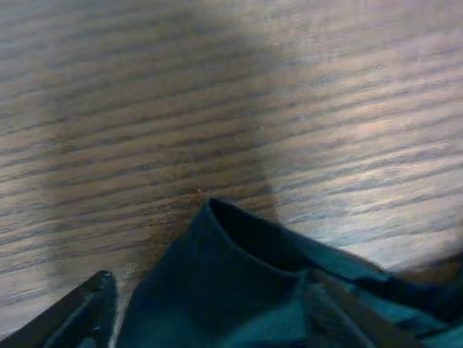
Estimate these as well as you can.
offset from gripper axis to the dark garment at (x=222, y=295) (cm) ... 0.7 right, 1.5 down
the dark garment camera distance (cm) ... 11.1
